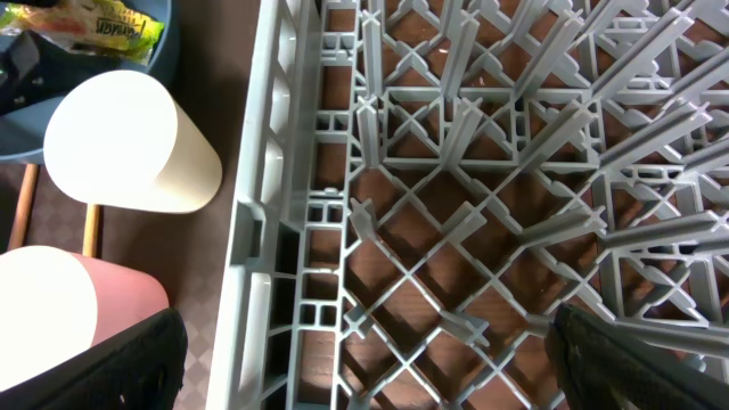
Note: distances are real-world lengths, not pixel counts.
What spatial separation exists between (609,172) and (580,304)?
89 millimetres

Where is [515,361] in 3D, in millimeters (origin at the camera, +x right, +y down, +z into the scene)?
(100, 102, 238)

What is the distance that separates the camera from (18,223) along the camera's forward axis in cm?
27.3

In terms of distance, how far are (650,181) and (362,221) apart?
0.199 m

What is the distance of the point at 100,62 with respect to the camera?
29.9 cm

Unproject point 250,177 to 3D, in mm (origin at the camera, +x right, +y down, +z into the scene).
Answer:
(-52, -12, 173)

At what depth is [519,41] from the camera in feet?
0.919

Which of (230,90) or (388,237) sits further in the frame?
(230,90)

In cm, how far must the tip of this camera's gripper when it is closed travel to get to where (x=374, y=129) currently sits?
12.6

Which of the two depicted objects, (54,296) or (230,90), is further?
(230,90)

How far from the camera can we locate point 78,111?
202mm

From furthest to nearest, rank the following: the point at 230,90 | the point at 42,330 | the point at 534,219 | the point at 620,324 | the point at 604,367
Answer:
the point at 230,90
the point at 534,219
the point at 620,324
the point at 42,330
the point at 604,367

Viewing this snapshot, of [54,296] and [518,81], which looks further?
[518,81]

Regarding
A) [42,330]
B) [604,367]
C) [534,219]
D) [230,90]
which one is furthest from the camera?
[230,90]

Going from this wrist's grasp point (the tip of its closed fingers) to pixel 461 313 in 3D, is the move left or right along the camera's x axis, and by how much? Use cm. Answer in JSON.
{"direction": "right", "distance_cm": 6.2}

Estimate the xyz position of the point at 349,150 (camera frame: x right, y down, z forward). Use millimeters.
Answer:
(-9, -37, 263)

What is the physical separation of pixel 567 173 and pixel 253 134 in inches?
8.23

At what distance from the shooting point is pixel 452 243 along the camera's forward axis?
244mm

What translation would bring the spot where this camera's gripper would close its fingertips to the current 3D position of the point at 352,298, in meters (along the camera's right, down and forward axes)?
(-0.005, 0.026, 0.142)

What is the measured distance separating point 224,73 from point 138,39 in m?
0.078

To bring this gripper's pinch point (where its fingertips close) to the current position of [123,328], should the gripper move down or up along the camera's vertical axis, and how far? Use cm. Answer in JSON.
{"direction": "down", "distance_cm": 3.3}

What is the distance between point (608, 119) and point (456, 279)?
15.9 cm

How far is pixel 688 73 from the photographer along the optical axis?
263mm

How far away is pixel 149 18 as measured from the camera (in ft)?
0.991

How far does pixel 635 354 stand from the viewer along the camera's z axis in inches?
2.60

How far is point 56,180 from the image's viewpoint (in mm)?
194

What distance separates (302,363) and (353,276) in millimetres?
67
